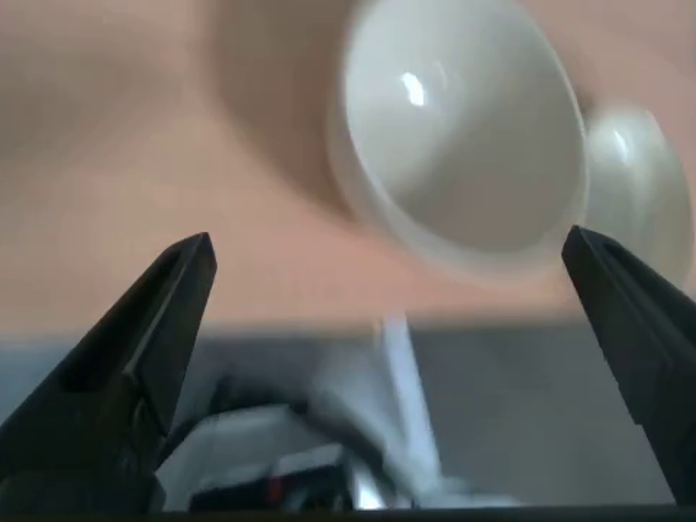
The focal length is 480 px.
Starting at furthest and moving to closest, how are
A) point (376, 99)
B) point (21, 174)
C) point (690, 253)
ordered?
point (690, 253) > point (376, 99) > point (21, 174)

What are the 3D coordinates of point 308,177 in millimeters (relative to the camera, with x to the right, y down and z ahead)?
(-18, -36, 207)

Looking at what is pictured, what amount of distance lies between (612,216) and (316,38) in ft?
0.725

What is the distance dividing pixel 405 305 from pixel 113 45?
0.526 feet

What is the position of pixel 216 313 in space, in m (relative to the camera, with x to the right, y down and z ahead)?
(-0.051, 0.020, 0.181)

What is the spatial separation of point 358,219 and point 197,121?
0.079m

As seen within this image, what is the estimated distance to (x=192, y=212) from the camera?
0.183m

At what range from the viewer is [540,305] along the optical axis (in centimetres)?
26.4

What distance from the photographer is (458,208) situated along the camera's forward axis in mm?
230

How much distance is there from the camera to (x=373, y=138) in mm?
225

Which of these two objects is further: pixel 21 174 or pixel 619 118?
pixel 619 118

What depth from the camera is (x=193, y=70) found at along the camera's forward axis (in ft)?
0.630

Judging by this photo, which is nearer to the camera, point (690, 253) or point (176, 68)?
point (176, 68)

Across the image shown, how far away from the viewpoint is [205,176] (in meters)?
0.187

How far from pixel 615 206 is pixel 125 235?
29.5 centimetres

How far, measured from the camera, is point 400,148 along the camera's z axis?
0.231 m

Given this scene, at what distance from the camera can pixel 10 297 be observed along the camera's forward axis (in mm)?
153

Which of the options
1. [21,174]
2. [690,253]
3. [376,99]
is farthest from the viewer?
[690,253]

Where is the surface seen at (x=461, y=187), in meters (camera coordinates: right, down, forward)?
(0.057, -0.037, 0.235)

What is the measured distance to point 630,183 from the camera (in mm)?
321

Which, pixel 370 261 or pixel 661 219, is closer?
pixel 370 261

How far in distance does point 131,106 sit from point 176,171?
0.029 meters

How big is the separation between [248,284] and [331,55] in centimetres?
11.7
